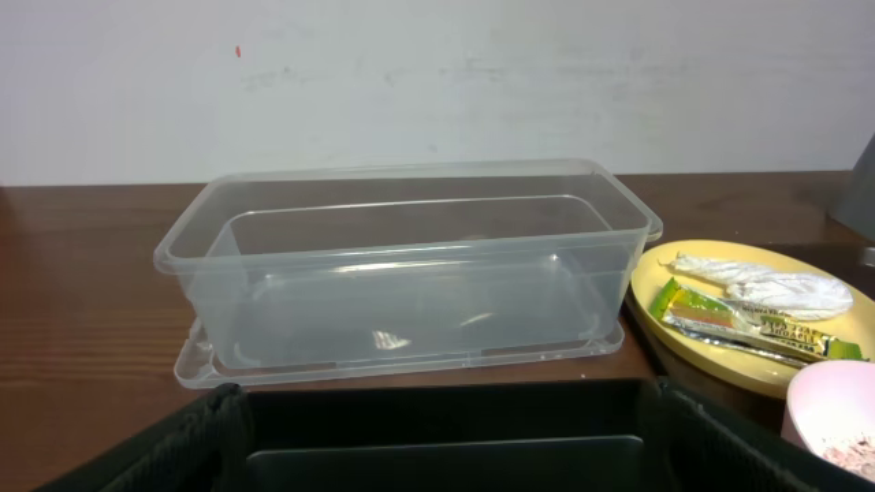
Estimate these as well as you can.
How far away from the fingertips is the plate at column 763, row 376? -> 31.5 centimetres
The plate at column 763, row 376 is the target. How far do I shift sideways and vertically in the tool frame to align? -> right by 22.6 centimetres / down by 14.4 centimetres
